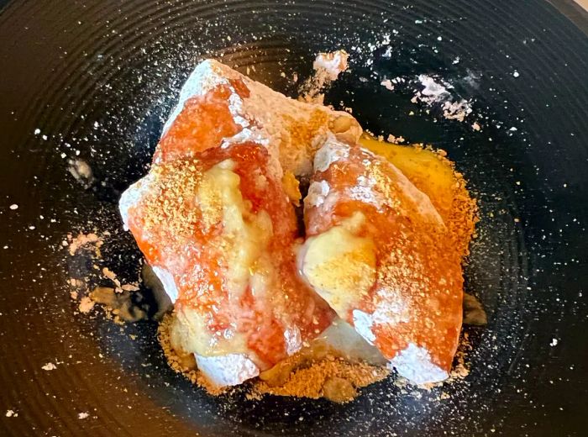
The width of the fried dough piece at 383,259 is 4.4 centimeters.
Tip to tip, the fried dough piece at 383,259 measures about 8.0 centimeters.
